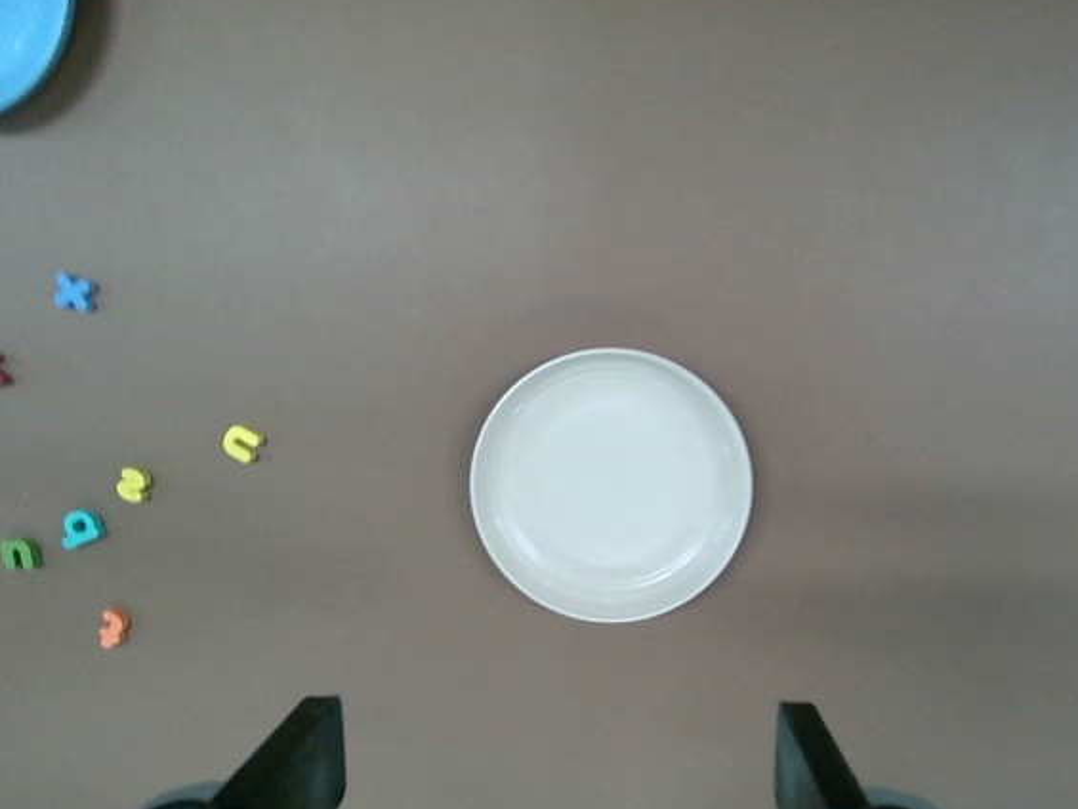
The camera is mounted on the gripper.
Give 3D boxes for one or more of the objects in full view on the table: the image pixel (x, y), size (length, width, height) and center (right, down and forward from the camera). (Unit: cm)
white plate: [609, 485]; [19.5, 19.4, 1.8]; [5.2, 6.1, 53.1] cm

